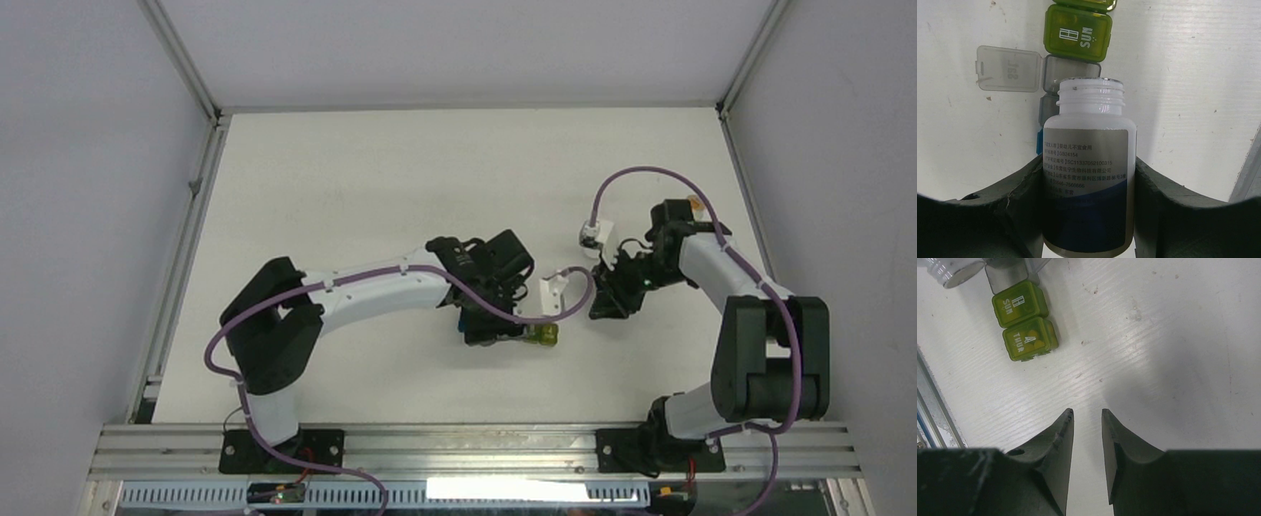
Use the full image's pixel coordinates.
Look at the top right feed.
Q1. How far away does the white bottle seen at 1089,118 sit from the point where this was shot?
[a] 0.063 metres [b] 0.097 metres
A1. [b] 0.097 metres

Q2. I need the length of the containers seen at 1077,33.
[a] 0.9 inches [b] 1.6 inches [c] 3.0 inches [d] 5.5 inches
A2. [b] 1.6 inches

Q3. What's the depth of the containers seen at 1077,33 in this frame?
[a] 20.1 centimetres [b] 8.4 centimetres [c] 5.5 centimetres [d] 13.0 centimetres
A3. [d] 13.0 centimetres

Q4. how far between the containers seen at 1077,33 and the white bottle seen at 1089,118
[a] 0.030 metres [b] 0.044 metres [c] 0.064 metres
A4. [c] 0.064 metres

